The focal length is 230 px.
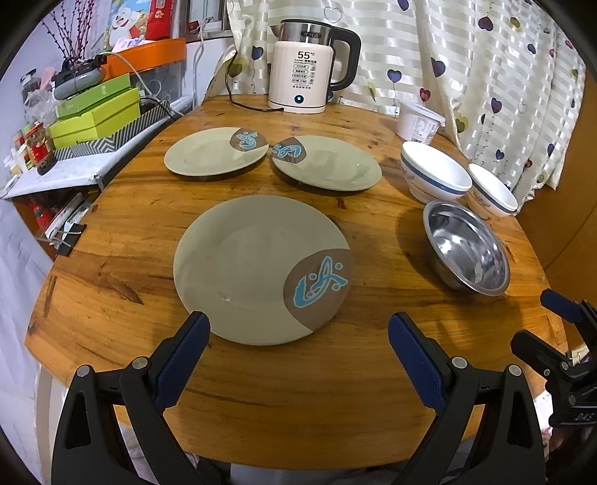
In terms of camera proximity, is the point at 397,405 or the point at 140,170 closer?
the point at 397,405

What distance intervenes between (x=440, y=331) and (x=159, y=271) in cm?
25.9

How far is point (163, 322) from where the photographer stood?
15.1cm

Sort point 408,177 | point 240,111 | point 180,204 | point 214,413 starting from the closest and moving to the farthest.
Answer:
point 214,413
point 180,204
point 408,177
point 240,111

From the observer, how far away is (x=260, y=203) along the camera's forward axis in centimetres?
22.6

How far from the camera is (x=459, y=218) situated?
22.8 centimetres

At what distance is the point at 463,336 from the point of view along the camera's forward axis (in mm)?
165

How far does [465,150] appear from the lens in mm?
616

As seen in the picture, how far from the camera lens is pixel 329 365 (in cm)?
14.7

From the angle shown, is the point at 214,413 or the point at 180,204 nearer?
the point at 214,413

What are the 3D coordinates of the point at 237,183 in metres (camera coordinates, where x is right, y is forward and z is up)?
(-0.072, 0.264, 0.081)

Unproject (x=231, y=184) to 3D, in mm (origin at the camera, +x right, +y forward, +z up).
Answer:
(-79, 263, 80)

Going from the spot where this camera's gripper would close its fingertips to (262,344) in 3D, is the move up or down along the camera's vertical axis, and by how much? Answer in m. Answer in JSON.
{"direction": "down", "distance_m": 0.028}

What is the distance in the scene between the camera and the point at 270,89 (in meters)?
0.458

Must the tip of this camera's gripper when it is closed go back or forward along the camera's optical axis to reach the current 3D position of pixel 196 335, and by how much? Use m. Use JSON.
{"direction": "back", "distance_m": 0.038}

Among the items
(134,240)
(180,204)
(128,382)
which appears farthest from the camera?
(180,204)

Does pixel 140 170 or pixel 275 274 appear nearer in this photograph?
pixel 275 274

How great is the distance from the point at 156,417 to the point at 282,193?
247mm

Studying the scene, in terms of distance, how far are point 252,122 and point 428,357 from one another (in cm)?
46.5

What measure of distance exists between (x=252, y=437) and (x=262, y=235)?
167 millimetres

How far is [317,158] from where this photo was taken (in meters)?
0.307

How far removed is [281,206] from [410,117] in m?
0.403

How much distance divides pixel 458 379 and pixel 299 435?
111mm

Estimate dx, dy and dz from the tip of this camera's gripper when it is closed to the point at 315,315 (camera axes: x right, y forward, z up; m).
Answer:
(0.013, 0.029, -0.012)

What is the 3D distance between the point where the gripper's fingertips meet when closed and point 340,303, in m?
0.048

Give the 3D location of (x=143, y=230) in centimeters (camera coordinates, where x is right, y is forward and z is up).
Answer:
(-16.4, 20.4, 2.1)

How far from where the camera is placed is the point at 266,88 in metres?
0.557
